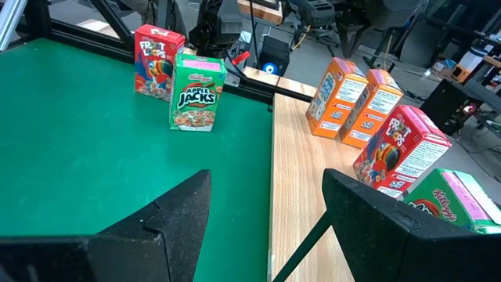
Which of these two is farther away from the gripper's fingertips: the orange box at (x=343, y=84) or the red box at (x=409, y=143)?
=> The orange box
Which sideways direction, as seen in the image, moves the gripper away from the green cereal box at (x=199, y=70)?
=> Right
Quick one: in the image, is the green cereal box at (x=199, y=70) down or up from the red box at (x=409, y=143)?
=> Up
